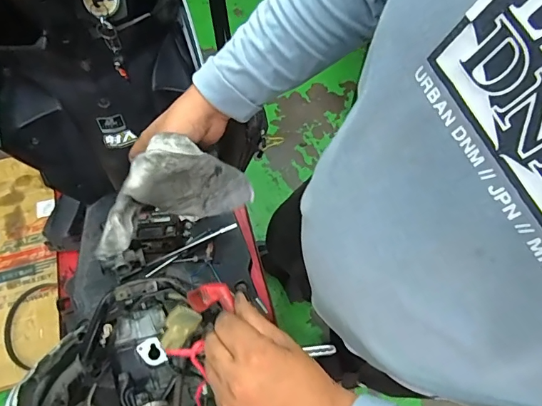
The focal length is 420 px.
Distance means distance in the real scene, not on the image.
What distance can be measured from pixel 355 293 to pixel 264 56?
0.262 m

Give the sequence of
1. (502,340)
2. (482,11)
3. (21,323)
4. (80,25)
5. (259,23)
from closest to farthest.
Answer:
(482,11), (502,340), (259,23), (80,25), (21,323)

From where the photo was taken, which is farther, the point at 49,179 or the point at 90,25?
the point at 49,179

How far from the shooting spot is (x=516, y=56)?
7.26 inches

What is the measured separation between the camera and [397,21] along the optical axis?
0.799 feet

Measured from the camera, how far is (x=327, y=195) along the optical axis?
0.336m

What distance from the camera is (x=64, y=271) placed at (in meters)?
1.328

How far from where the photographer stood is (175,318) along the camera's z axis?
40.0cm

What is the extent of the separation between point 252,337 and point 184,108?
10.58 inches

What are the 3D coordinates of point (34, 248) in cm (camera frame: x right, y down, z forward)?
(-82.1, 15.7, 144.6)

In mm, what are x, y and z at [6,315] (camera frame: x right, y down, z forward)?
(-854, 362, 1341)

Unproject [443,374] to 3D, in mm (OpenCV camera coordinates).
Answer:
(119, 118, 296)

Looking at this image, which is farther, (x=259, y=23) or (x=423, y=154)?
(x=259, y=23)

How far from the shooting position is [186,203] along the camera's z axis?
0.521m

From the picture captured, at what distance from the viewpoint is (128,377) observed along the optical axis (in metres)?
0.741

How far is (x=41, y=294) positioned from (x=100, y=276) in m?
0.544

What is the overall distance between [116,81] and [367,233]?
65.7 cm

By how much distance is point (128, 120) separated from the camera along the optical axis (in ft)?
2.824

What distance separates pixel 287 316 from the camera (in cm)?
135.4

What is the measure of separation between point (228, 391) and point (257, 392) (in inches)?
0.88

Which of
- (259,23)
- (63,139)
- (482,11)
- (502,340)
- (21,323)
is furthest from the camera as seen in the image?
(21,323)

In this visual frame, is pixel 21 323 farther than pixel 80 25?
Yes

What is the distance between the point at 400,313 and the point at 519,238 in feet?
0.364
